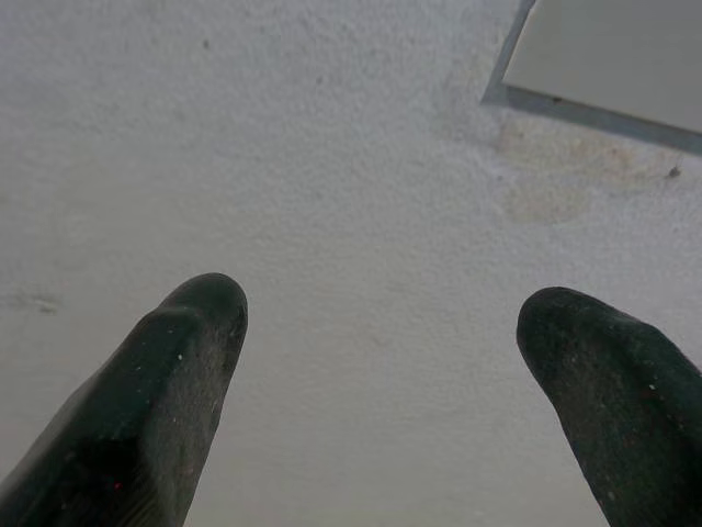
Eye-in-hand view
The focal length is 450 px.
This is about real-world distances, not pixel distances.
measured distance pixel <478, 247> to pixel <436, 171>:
0.04 m
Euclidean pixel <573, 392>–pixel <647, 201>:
0.15 m
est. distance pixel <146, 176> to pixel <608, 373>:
0.18 m
